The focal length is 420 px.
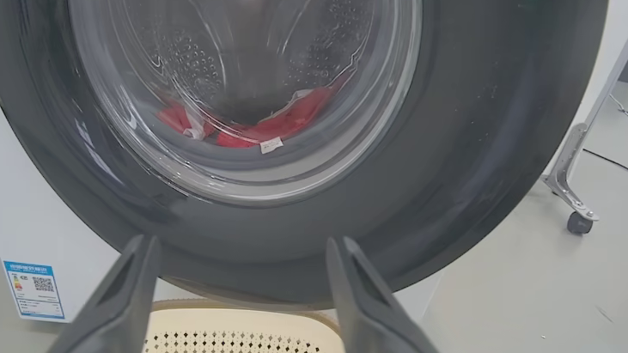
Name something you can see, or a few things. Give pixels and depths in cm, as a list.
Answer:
- blue sticker [34, 289]: 52.6 cm

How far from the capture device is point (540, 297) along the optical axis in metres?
0.892

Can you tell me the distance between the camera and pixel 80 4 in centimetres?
37.5

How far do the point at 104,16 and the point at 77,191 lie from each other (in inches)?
7.08

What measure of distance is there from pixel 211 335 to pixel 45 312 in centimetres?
26.0

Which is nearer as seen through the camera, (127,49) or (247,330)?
(127,49)

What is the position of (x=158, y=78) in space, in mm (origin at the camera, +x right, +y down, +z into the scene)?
(-173, -109, 454)

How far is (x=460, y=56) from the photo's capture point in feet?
1.271

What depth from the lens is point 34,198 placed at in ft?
1.497

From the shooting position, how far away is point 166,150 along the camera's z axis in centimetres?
44.6

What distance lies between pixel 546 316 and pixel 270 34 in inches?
29.52

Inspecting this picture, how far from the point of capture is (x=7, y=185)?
1.459ft

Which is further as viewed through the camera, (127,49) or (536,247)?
(536,247)

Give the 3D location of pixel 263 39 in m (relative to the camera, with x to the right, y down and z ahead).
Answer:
(-0.056, -0.147, 0.457)

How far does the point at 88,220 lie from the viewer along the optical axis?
1.339ft

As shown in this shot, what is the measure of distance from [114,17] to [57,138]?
5.30 inches

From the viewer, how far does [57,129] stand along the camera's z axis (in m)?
0.391

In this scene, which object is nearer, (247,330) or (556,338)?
(247,330)
